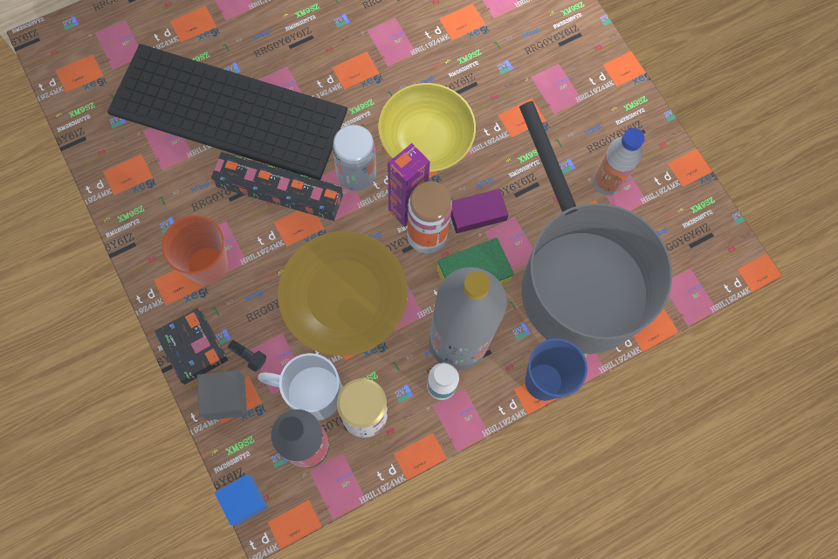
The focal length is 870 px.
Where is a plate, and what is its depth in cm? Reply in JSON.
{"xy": [342, 293], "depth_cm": 131.7}
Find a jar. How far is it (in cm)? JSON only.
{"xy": [354, 157], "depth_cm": 126.0}
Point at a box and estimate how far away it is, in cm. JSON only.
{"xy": [278, 186], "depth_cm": 132.8}
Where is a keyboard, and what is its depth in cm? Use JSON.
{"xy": [228, 111], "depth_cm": 138.4}
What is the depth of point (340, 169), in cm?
130.4
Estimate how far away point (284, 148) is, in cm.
136.9
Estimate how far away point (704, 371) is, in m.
2.268
